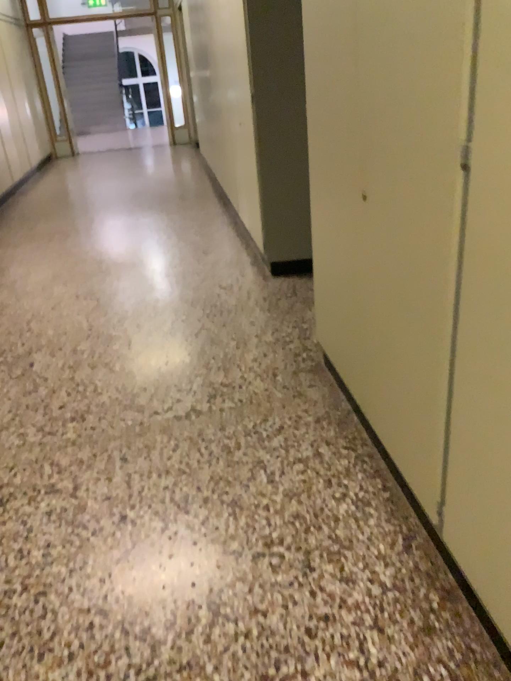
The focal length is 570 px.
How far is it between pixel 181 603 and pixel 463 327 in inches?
42.9

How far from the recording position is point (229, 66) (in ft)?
14.3

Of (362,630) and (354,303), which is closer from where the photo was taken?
(362,630)

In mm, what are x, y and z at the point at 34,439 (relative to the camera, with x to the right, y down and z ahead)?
(-941, 454, 2449)

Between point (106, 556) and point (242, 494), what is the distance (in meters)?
0.49

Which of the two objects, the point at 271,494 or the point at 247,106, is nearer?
the point at 271,494

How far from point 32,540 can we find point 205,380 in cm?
110

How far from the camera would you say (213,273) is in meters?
4.11

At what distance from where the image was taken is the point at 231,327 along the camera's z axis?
3271 mm

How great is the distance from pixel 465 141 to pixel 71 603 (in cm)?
159

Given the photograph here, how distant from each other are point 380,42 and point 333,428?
1410 millimetres

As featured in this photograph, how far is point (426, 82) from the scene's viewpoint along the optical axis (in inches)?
49.0

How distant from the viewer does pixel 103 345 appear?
10.5ft

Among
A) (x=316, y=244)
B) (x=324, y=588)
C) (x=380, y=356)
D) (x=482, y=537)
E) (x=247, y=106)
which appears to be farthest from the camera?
(x=247, y=106)

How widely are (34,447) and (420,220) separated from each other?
1.82 m

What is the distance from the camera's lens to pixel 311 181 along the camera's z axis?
2107 mm

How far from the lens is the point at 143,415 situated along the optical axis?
2.53 meters

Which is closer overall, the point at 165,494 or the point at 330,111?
the point at 330,111

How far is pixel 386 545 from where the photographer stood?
1738 mm

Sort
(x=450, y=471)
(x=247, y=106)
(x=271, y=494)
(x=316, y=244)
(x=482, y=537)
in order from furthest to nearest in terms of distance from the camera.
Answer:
1. (x=247, y=106)
2. (x=316, y=244)
3. (x=271, y=494)
4. (x=450, y=471)
5. (x=482, y=537)

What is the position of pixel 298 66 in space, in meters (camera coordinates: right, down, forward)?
(0.25, -1.51, 3.24)

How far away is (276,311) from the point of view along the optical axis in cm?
342

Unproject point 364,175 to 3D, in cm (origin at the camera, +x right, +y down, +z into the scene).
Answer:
(34, -49, 177)
